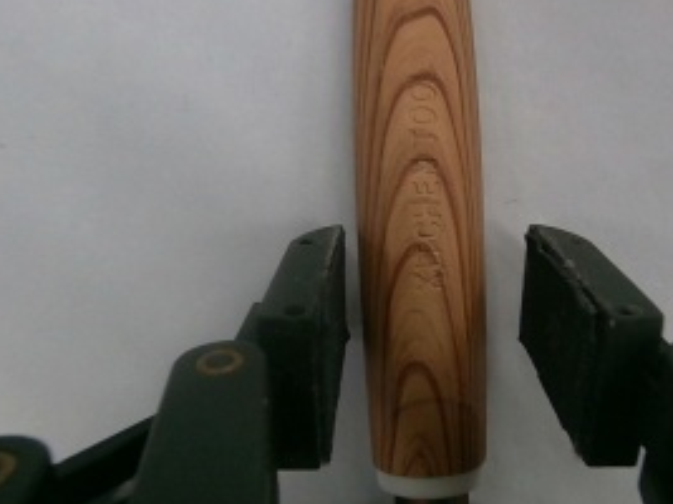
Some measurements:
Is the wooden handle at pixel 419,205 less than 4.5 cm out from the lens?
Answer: No.
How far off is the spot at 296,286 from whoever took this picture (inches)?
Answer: 3.0 in.
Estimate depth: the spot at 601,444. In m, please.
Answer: 0.069 m.
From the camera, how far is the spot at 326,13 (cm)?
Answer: 11.1 cm.
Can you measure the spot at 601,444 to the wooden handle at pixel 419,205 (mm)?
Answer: 46 mm.
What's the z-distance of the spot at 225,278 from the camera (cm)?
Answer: 11.5 cm.
